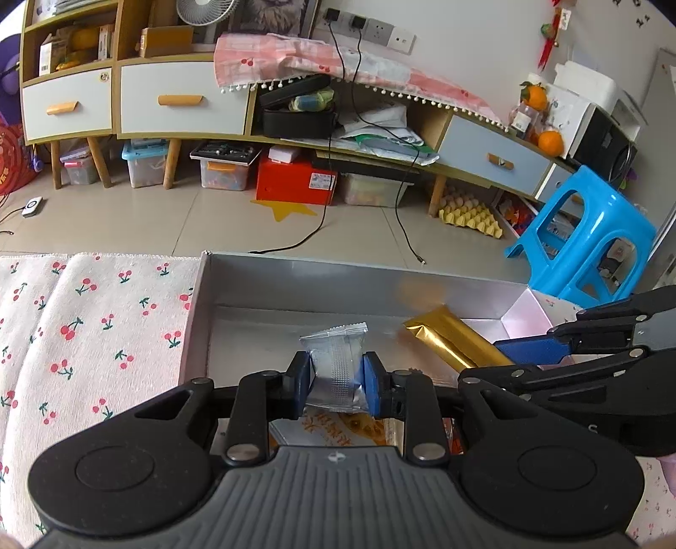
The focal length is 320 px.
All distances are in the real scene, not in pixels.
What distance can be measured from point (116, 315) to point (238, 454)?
0.163 m

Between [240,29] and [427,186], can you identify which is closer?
[240,29]

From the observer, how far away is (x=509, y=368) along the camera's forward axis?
0.450ft

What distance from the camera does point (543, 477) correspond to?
0.143 ft

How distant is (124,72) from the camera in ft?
1.701

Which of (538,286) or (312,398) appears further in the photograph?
(538,286)

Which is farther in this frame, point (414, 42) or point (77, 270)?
point (414, 42)

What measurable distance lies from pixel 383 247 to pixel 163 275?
0.726m

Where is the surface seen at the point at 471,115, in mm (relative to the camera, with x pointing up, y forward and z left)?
(503, 758, -397)

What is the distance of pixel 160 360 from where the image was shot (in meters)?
0.158

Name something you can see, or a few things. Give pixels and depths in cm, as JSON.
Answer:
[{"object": "cherry-print cloth", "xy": [85, 330], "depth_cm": 15.2}, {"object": "blue stool", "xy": [587, 237], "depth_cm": 64.0}, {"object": "gold bar", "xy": [456, 342], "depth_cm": 19.3}, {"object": "open silver box", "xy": [296, 283], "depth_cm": 18.9}, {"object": "silver snack packet", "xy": [336, 366], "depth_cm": 14.2}]

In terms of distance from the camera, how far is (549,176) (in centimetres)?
91.3

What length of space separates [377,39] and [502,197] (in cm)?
89.8

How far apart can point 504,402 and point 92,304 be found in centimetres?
23.1

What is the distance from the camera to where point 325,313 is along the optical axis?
0.211 metres

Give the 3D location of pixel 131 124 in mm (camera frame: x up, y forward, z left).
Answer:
(442, 635, 553)

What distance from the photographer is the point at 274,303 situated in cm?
19.6

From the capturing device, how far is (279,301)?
0.196 metres
